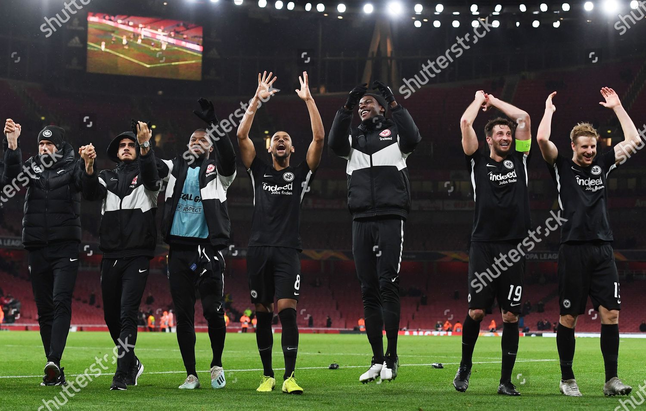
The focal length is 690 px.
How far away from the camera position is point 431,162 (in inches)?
1767

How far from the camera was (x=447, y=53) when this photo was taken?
143 feet

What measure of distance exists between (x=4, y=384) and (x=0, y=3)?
125 feet

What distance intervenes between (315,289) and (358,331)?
8456mm

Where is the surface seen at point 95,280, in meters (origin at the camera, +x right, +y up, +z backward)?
(-14.24, -4.70, -43.09)

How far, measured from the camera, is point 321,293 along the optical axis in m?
44.7

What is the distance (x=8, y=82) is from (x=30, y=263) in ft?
126

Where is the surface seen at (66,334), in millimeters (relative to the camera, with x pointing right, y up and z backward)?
(-2754, -1385, -7395)

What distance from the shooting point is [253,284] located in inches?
272

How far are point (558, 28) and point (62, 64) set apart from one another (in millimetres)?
30588

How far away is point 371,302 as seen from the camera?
23.1 feet

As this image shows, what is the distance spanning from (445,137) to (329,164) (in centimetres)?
774

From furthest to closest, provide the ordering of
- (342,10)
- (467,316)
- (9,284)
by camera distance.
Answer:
(9,284), (342,10), (467,316)

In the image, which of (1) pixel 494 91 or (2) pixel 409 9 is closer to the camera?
(2) pixel 409 9

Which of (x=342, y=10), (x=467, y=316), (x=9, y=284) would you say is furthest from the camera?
(x=9, y=284)

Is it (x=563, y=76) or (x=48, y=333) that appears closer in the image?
(x=48, y=333)

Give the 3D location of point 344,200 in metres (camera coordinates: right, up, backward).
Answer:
(1.43, 0.30, -45.31)

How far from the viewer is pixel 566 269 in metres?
6.60

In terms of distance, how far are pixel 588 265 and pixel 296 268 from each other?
111 inches

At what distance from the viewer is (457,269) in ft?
152

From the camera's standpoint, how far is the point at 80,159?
7844mm

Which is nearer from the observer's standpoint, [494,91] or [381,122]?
[381,122]

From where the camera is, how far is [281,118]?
4544 cm
